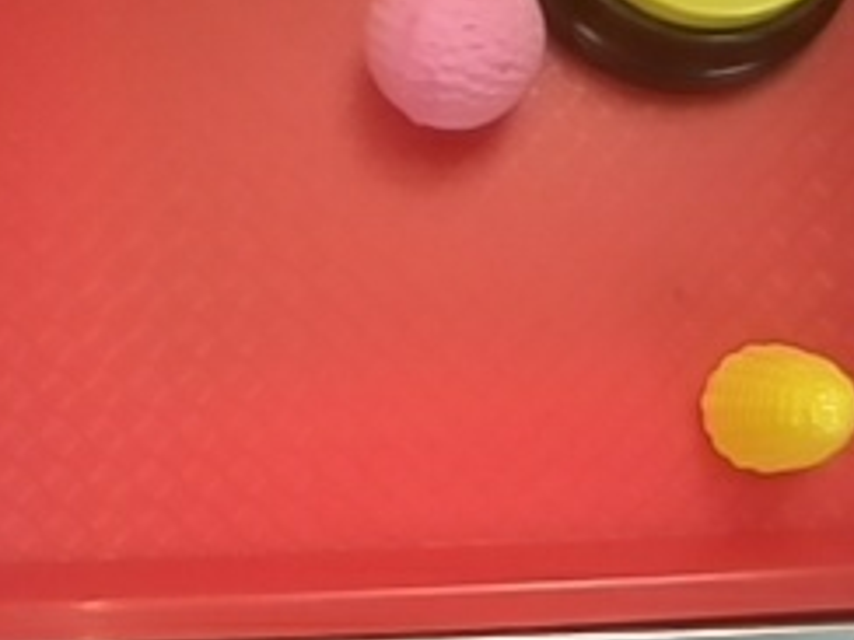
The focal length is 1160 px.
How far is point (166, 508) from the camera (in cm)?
28.2
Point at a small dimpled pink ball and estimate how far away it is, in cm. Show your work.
Location: (456, 40)
Edges: (365, 40), (544, 40)
Span in pixels = 544 − 365 = 179 px
Real span ≈ 4.1 cm
Distance from the camera = focal length × real span / span in pixels = 1160 × 4.1 / 179 = 26.6 cm
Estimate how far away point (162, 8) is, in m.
0.287
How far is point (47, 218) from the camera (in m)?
0.284
